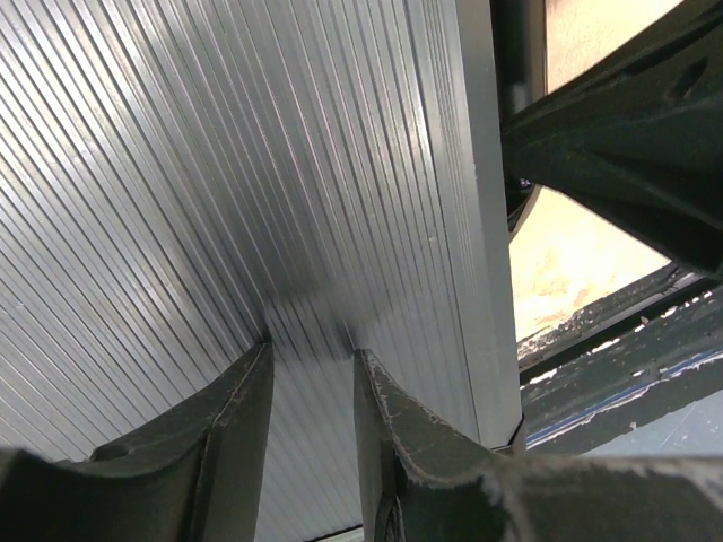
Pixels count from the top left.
distance camera the surface at 694,428
Report lengths in centimetres. 41.5
What distance is the ribbed lid located at 134,169 from the camera at in centimetres? 10.8
The surface at 694,428 is how far from the surface at 677,353 in centimetres? 11.0
What's the z-distance of the surface at 677,353 from the camera in centimetres? 35.2
Which is the more faraway one, the surface at 460,174 or the surface at 214,422? surface at 460,174
which is nearer, the surface at 37,110 or the surface at 75,379 surface at 37,110
The surface at 716,57: less than 3.9 centimeters from camera? no
